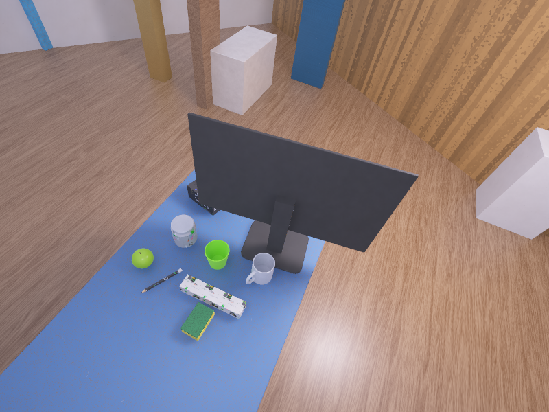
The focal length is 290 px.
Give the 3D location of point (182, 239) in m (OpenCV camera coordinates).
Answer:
(-0.304, 0.110, 0.967)

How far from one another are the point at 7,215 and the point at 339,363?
6.930 feet

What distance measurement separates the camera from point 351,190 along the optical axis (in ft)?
2.482

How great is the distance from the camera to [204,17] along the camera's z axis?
7.046ft

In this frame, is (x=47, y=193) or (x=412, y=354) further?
(x=47, y=193)

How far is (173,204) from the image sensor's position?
1125 millimetres

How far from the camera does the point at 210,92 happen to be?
8.608ft

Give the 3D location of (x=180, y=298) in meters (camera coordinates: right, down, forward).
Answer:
(-0.289, 0.285, 0.906)

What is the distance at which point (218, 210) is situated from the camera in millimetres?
1123

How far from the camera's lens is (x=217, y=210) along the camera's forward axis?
3.655ft

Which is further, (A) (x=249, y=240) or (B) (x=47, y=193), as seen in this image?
(B) (x=47, y=193)

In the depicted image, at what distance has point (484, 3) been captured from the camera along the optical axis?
6.667 ft

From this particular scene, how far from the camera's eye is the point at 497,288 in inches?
73.71

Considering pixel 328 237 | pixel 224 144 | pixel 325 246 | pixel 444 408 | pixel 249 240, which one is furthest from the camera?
pixel 325 246

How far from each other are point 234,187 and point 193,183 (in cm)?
30.4

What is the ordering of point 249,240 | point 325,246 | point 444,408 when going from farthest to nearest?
point 325,246, point 444,408, point 249,240

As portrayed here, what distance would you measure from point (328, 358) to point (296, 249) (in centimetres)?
79.1

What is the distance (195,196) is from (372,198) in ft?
2.144

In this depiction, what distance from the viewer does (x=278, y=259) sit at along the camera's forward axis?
3.343ft

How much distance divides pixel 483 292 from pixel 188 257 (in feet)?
6.067

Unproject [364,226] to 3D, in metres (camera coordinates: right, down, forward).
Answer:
(0.259, 0.060, 0.848)

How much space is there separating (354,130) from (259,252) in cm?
210.5

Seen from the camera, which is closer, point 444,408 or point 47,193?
point 444,408
